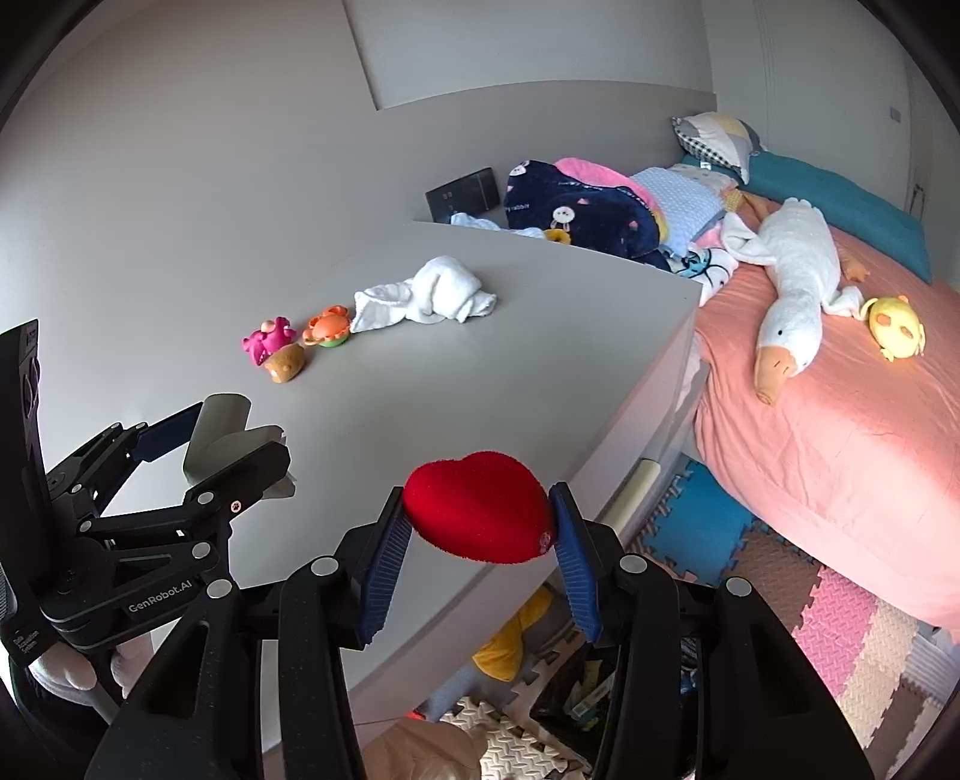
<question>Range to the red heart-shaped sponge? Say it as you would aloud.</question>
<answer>ten centimetres</answer>
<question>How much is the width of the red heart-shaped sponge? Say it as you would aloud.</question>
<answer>four centimetres</answer>
